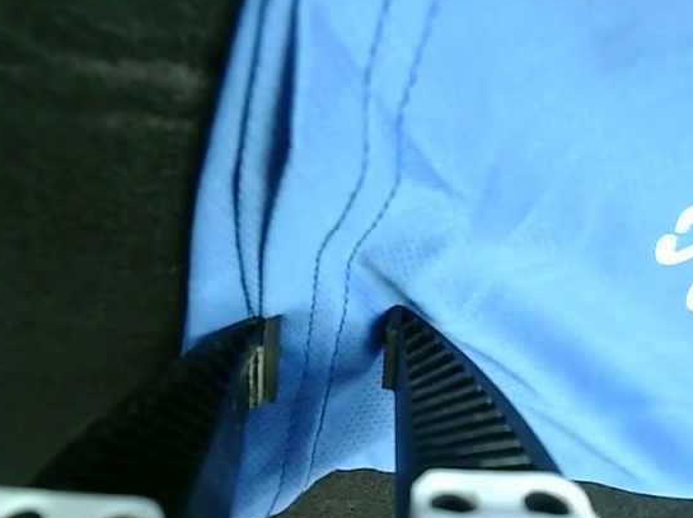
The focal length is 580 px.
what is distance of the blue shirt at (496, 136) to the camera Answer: Estimated at 12 cm.
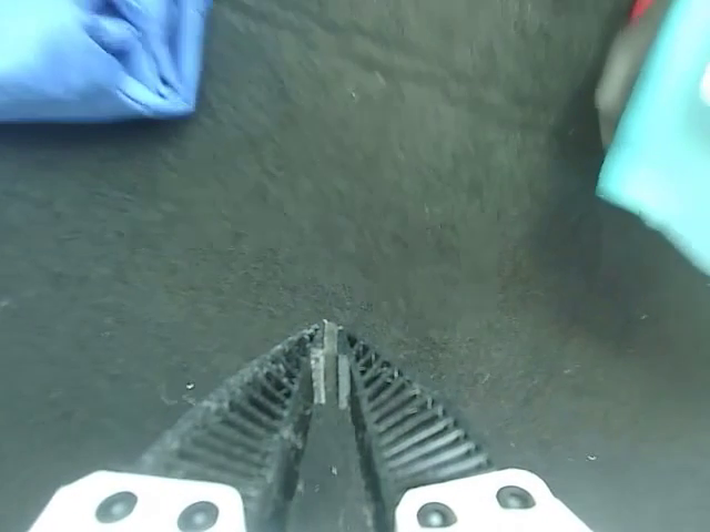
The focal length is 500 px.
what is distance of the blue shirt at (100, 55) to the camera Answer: Estimated at 17 cm.
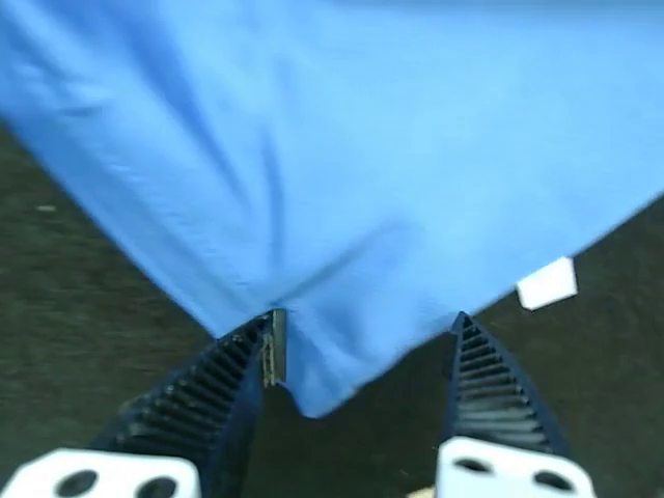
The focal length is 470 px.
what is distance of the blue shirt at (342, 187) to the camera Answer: Estimated at 13 cm.
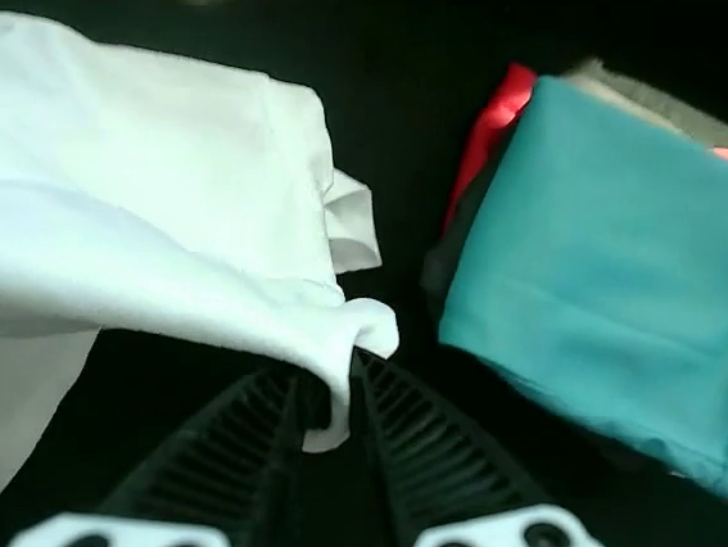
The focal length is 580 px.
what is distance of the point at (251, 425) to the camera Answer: Estimated at 10 cm.
